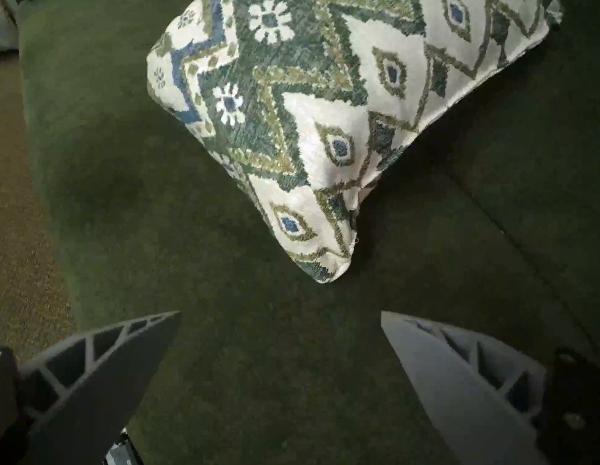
Pixel (63, 74) appears at a camera distance of 50.6 cm.
As the crow flies, pixel (7, 130) to pixel (128, 178) is 139.7 cm.
The direct distance between pixel (347, 412) and pixel (419, 47) works out to 35.0 cm.
Along the camera's viewing axis, pixel (347, 412) is 29.5 cm out.
The distance from the camera to pixel (516, 7) is 23.6 cm.
Of pixel (7, 130) and pixel (200, 240), the one nearer the lens is pixel (200, 240).
The distance separating pixel (63, 74) and pixel (516, 7) is roughly 74.2 cm.
Pixel (419, 47) sits 24.0 cm from the camera.
